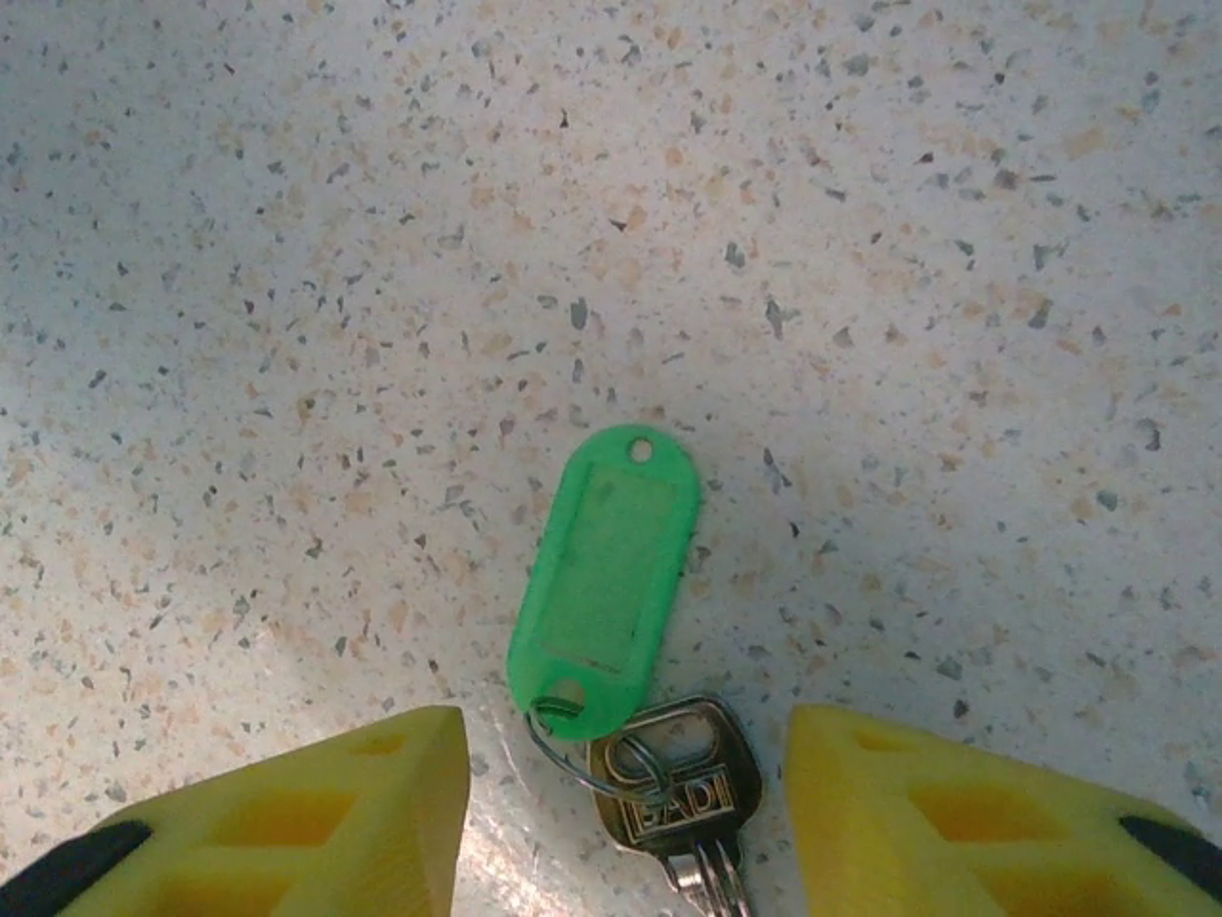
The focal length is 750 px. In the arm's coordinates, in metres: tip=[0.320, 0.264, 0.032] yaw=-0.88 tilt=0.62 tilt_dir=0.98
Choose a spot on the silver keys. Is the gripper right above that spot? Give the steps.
Silver keys: pixel (676, 801)
Spot straight below the gripper: (651, 712)
Offset right in the image ≈ 0.003 m
Offset up in the image ≈ -0.013 m
Image right, in the arm's axes = (cos(yaw), sin(yaw)) = (cos(-0.88), sin(-0.88)) = (0.637, -0.771)
Image up, in the arm's axes = (-sin(yaw), cos(yaw)) = (0.771, 0.637)
Move = offset right × image right + offset up × image up = 0.003 × (0.637, -0.771) + (-0.013) × (0.771, 0.637) = (-0.008, -0.011) m
New position = tip + move = (0.320, 0.264) + (-0.008, -0.011) = (0.312, 0.253) m
Length of the move = √((-0.008)² + (-0.011)²) = 0.014 m
Lined up (within 0.02 m)? 0.014 < 0.02, so yes
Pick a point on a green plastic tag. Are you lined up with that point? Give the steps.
Green plastic tag: pixel (606, 575)
Spot straight below the gripper: (651, 712)
Offset right in the image ≈ -0.008 m
Offset up in the image ≈ 0.021 m
Image right, in the arm's axes = (cos(yaw), sin(yaw)) = (cos(-0.88), sin(-0.88)) = (0.637, -0.771)
Image up, in the arm's axes = (-sin(yaw), cos(yaw)) = (0.771, 0.637)
Move = offset right × image right + offset up × image up = -0.008 × (0.637, -0.771) + 0.021 × (0.771, 0.637) = (0.011, 0.020) m
New position = tip + move = (0.320, 0.264) + (0.011, 0.020) = (0.331, 0.284) m
Length of the move = √(0.011² + 0.020²) = 0.023 m
Lined up (within 0.02 m)? 0.023 ≥ 0.02, so no
